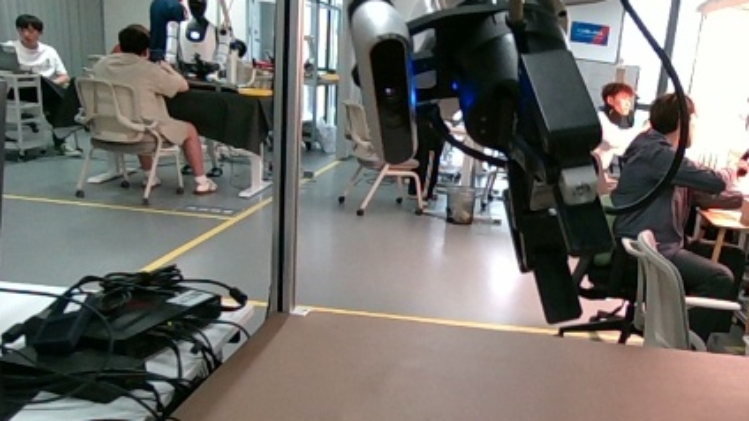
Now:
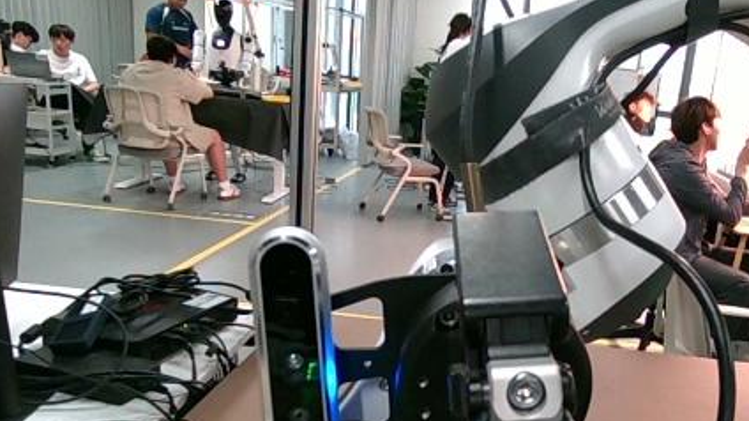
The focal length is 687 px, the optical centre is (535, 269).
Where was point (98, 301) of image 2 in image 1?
[81, 300]
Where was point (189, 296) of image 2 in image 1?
[173, 294]
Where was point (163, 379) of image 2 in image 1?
[149, 377]
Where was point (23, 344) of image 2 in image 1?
[6, 343]
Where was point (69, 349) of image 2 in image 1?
[53, 348]
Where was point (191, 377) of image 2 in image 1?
[177, 375]
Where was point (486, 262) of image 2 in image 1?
moved
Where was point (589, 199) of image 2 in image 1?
moved
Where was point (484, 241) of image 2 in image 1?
moved
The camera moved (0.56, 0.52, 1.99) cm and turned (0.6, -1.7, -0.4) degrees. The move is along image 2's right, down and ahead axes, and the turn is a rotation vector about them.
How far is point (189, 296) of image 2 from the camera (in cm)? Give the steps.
Same point in image 1: (173, 294)
Lens distortion: small
Without the rotation = (173, 294) rotated by (-0.6, 1.7, 0.4) degrees = (198, 298)
Shift in x = 198 - 189 = 9 px, too small to triangulate
Depth ≈ 130.6 cm
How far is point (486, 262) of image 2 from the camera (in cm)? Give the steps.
Same point in image 1: it moved, so can't triangulate
Depth ≈ 21.3 cm
